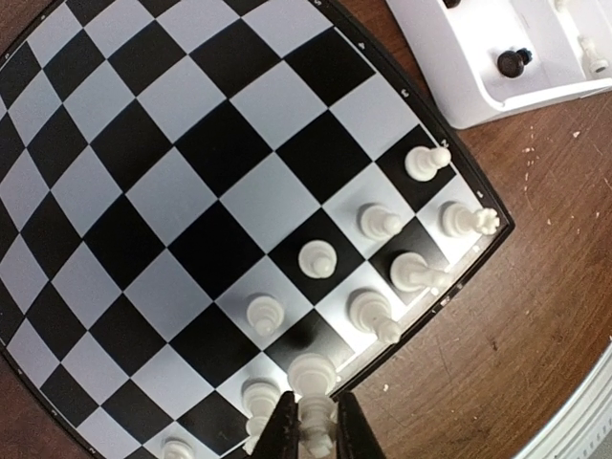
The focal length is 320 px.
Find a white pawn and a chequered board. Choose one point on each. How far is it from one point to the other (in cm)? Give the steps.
White pawn: at (424, 163), depth ~ 13.5 cm
Chequered board: at (187, 139), depth ~ 13.0 cm
Offset in the image plane ~ 10.5 cm
Depth offset = 13.5 - 13.0 = 0.5 cm
Straight-line distance = sqrt(offset in the image plane**2 + depth offset**2) = sqrt(10.5**2 + 0.5**2) = 10.5 cm
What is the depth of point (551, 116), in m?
0.173
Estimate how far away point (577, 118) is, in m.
0.176
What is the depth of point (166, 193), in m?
0.130
